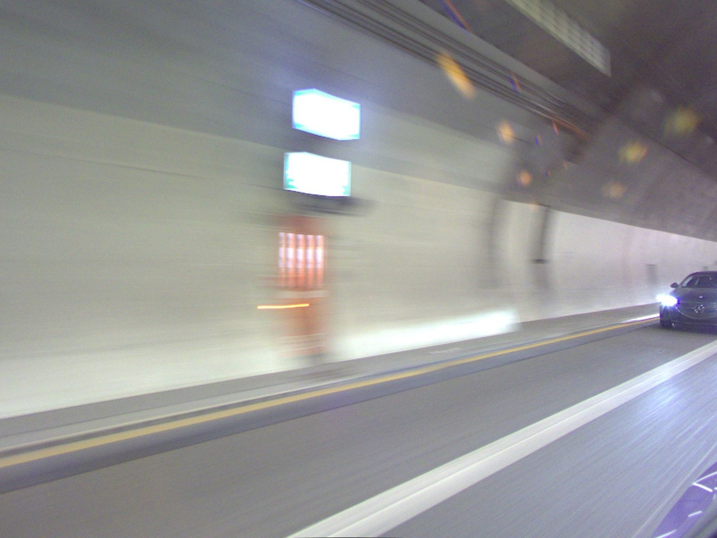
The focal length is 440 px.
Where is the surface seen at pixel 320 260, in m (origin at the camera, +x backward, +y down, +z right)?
(-6.84, -0.12, -0.59)

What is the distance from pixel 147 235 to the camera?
17.0 ft

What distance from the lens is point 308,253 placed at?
661cm

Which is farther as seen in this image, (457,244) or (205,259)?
(457,244)

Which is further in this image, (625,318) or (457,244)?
(625,318)

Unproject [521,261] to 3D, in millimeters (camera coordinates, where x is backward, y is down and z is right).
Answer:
(-11823, -203, 4291)

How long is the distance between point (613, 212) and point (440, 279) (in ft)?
32.6

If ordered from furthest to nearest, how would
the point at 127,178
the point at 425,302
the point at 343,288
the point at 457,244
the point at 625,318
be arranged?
1. the point at 625,318
2. the point at 457,244
3. the point at 425,302
4. the point at 343,288
5. the point at 127,178

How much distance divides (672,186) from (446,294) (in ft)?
46.4

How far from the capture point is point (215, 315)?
18.3ft

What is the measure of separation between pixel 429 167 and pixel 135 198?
16.5 ft

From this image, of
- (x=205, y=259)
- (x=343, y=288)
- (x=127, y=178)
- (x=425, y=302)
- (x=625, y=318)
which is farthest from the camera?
(x=625, y=318)

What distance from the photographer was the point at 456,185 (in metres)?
8.78

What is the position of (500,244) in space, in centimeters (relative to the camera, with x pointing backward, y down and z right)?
(-1116, -59, 354)

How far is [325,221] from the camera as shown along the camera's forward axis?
688cm

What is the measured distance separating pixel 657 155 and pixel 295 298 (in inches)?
553

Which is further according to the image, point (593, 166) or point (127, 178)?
point (593, 166)

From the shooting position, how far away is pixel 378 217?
7597 millimetres

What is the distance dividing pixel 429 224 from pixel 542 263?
5666 mm

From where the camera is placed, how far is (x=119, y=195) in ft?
16.3

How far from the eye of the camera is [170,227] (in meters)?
5.34

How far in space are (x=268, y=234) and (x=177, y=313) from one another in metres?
1.62

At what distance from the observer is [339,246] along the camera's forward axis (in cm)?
703
